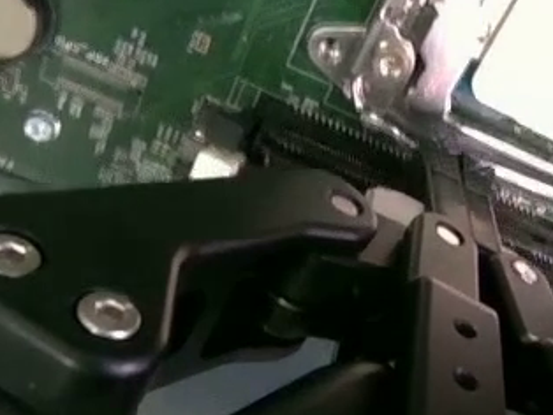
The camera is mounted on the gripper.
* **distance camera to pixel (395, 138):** 157 mm
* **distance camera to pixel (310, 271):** 105 mm
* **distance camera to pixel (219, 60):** 156 mm
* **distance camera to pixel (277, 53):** 153 mm
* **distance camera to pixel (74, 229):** 85 mm
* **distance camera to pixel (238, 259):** 96 mm
